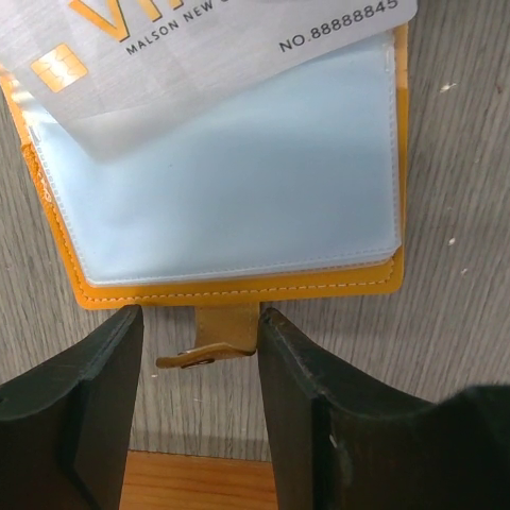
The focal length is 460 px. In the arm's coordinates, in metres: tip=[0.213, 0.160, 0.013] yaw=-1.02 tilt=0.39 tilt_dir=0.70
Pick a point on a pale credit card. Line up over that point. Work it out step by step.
Pale credit card: pixel (103, 55)
Where the gripper would land: (196, 315)
Gap right in the image ≈ -0.019 m
Gap up in the image ≈ 0.078 m
Image right, in the arm's axes = (cos(yaw), sin(yaw)) = (cos(-1.02), sin(-1.02)) = (0.523, -0.852)
Image up, in the arm's axes = (-sin(yaw), cos(yaw)) = (0.852, 0.523)
Move = gap right × image right + gap up × image up = -0.019 × (0.523, -0.852) + 0.078 × (0.852, 0.523) = (0.057, 0.057) m
Goal = tip + move = (0.213, 0.160) + (0.057, 0.057) = (0.270, 0.217) m
Distance to move = √(0.057² + 0.057²) = 0.081 m
Lined up before moving (within 0.02 m)? 0.081 ≥ 0.02, so no
